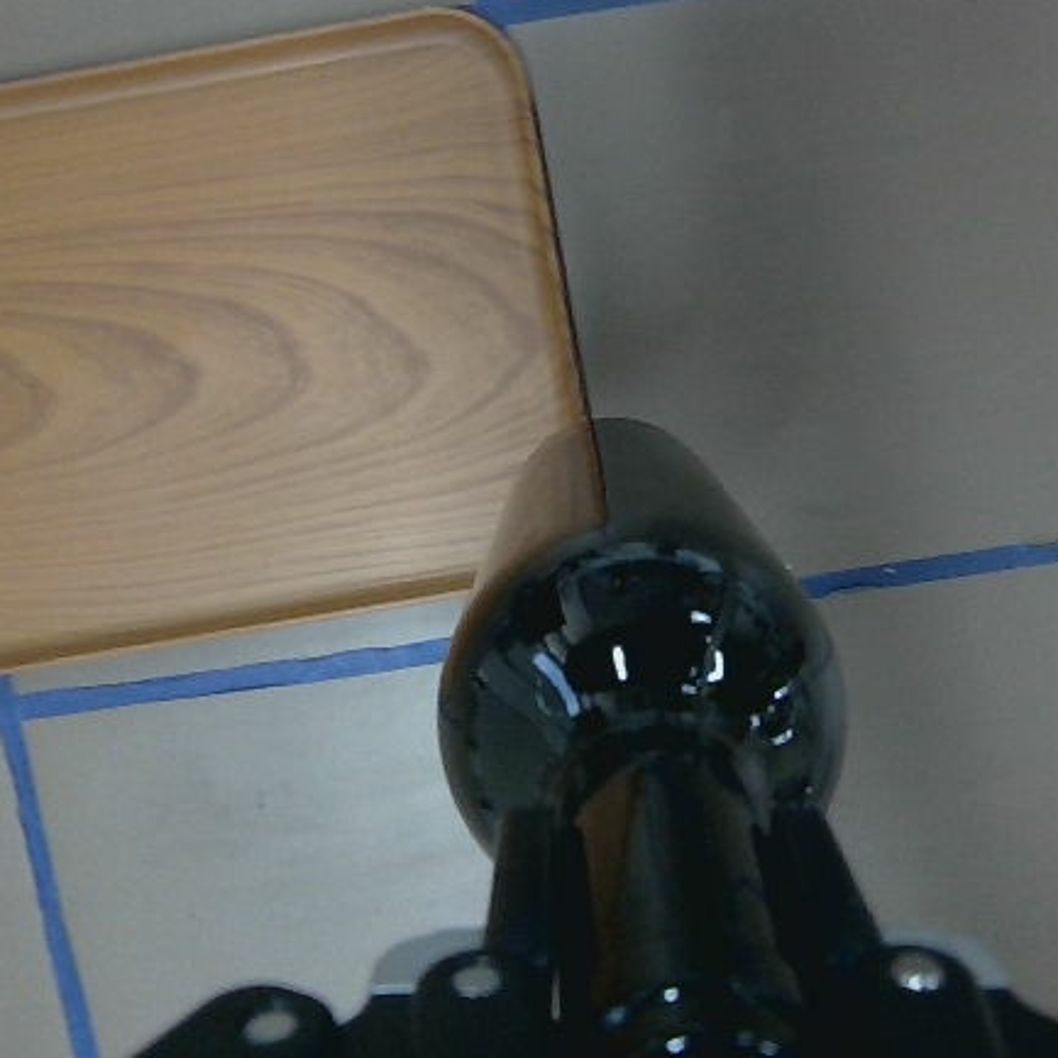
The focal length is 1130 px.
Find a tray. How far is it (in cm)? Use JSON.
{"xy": [179, 348], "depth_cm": 44.4}
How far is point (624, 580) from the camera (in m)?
0.196
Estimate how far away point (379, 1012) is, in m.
0.118
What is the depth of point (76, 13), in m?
0.431
